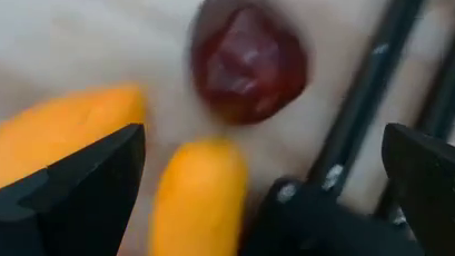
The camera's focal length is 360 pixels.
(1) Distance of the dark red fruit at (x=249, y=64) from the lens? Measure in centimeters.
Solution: 19.2 cm.
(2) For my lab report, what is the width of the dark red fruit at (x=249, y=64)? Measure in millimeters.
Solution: 69 mm wide.
